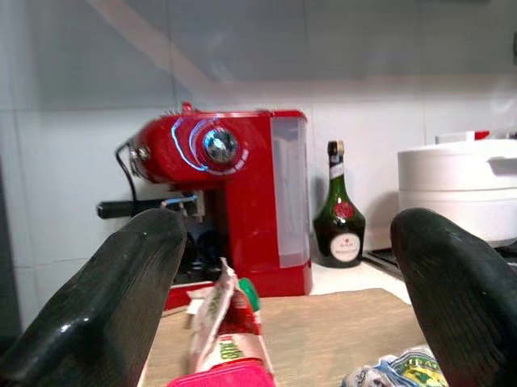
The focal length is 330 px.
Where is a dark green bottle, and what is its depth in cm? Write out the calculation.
Location: (337, 218)
Endpoints: (339, 141), (339, 267)
Size in pixels = 267 - 141 = 126 px
Actual size ≈ 22.9 cm
Depth = focal length × actual size / size in pixels = 330 × 22.9 / 126 = 60.0 cm
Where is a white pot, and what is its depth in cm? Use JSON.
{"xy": [460, 189], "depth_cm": 49.3}
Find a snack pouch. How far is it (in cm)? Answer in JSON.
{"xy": [221, 311], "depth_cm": 23.5}
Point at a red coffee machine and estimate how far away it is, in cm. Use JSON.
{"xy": [233, 201], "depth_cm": 44.0}
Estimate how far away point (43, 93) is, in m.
0.551
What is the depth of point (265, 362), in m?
0.230
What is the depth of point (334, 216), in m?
0.595
